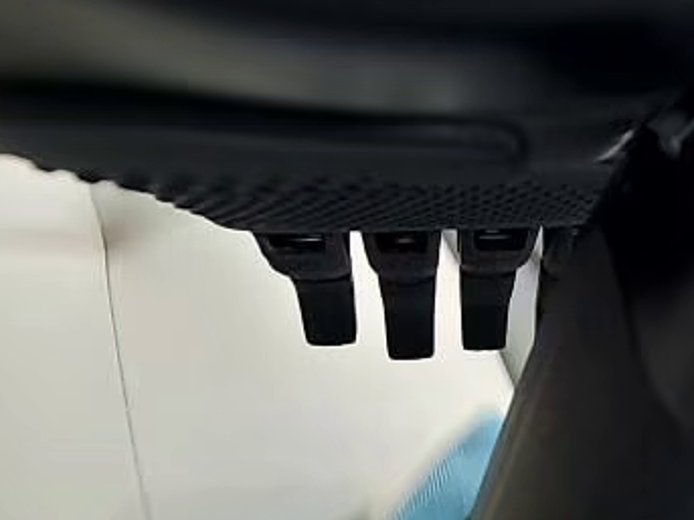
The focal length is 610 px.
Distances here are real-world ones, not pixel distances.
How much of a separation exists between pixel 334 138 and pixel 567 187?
0.093 feet

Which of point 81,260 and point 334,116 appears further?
point 81,260

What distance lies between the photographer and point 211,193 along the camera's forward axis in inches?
2.97

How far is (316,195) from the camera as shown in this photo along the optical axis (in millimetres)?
76

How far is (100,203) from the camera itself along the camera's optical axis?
1.434 feet

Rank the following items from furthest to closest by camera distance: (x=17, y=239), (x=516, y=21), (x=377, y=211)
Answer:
(x=17, y=239), (x=377, y=211), (x=516, y=21)

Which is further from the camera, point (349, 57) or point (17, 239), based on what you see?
point (17, 239)

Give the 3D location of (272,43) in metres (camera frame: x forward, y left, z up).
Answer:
(0.057, 0.006, 0.019)

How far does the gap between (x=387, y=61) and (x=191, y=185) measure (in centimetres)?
2.8

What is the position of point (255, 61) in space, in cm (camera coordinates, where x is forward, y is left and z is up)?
(5.8, 0.8, 1.7)

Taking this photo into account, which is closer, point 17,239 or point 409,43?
point 409,43

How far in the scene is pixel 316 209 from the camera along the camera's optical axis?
82 mm

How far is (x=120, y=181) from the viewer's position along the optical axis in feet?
0.236

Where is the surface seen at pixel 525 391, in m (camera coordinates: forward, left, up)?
(0.077, -0.023, -0.017)

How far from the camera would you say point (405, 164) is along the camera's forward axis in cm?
6.6

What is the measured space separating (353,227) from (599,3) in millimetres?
50

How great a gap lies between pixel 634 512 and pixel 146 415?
0.362 metres

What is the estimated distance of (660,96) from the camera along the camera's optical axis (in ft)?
0.173

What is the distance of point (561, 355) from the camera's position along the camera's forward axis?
68 millimetres

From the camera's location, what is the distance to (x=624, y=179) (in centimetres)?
6.2

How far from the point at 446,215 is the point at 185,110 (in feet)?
0.113

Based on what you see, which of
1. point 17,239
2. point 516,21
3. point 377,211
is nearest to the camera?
point 516,21

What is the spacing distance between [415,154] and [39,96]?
0.113ft
